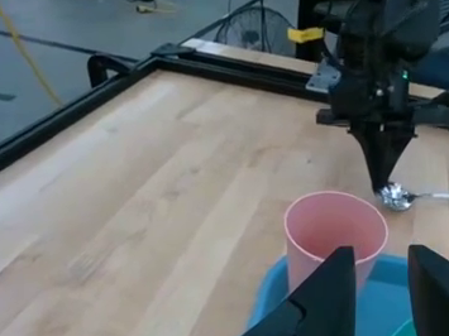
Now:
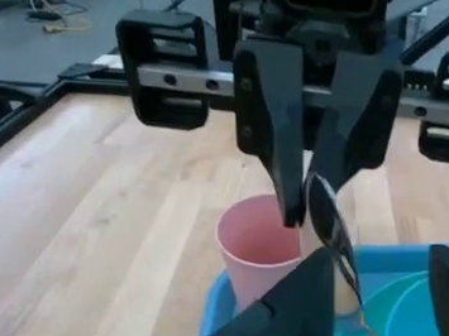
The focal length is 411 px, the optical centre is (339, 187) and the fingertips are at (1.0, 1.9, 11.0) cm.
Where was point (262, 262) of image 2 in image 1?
[321, 255]
